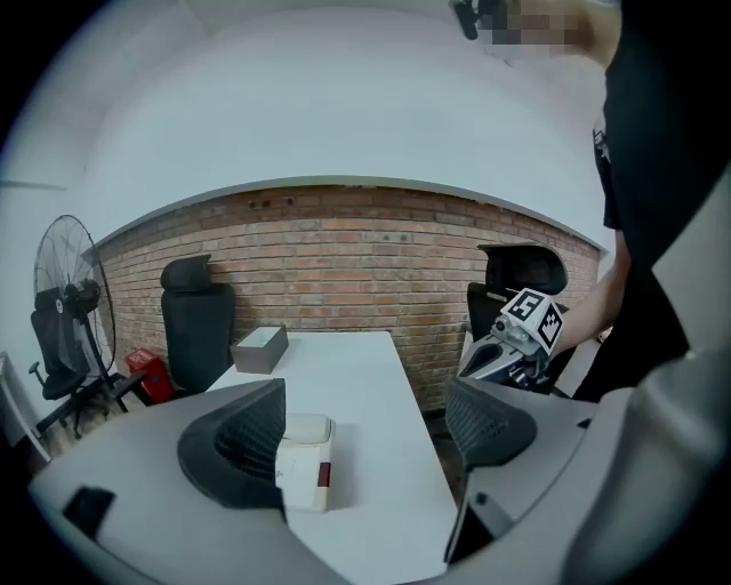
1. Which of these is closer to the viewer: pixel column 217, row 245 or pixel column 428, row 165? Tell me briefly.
Pixel column 428, row 165 is nearer the lens.
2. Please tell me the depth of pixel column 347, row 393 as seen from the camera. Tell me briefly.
Estimated at 43.9 cm.
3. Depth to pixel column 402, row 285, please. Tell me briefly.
Somewhere near 85.7 cm.
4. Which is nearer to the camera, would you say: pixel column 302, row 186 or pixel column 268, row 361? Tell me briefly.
Pixel column 268, row 361 is closer to the camera.
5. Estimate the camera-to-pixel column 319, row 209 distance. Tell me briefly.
Approximately 74.6 cm.
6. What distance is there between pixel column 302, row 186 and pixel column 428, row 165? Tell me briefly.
About 58.7 cm.
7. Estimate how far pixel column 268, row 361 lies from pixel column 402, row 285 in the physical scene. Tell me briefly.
Just about 66.8 cm.
